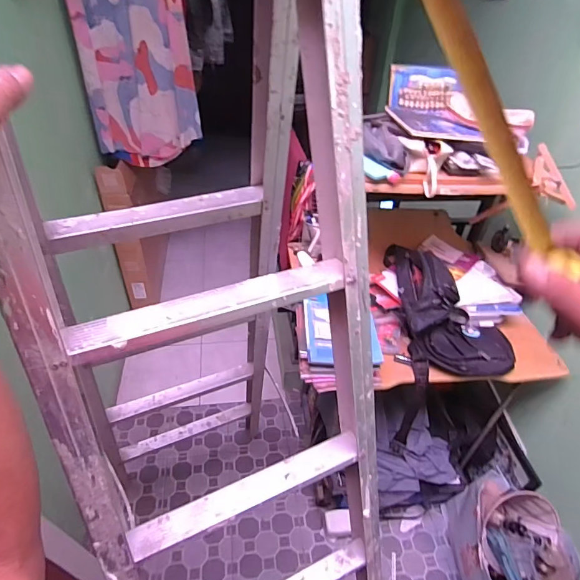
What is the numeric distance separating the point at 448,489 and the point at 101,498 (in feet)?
4.097

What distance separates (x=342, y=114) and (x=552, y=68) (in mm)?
1220

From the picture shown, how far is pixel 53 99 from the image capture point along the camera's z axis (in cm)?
156.9

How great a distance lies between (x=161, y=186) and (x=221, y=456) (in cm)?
165.2

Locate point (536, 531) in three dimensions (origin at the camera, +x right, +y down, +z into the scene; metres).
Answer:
(0.730, 0.714, 1.145)

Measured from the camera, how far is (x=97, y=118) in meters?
1.763

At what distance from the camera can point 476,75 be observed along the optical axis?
0.248 meters

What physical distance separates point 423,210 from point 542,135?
0.401 m

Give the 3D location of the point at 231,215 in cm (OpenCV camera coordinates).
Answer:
(-9.8, -12.3, 69.1)

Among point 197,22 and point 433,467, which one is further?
point 197,22

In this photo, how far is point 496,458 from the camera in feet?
4.709

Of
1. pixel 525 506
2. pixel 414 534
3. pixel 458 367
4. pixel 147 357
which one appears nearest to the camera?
pixel 458 367

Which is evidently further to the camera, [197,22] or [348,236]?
[197,22]

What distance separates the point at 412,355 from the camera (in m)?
1.122

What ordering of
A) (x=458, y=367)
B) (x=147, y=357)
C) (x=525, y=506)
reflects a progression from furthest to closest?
1. (x=147, y=357)
2. (x=525, y=506)
3. (x=458, y=367)

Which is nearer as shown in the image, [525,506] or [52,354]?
[52,354]

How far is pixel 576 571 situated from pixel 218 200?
4.407 feet

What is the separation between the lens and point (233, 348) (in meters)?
2.114

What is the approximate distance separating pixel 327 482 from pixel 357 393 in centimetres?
98.8

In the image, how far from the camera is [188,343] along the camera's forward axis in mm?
2212

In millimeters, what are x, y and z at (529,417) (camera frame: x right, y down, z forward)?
(777, 415, 1287)

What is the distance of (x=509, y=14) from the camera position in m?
1.555

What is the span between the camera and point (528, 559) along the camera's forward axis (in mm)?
1083
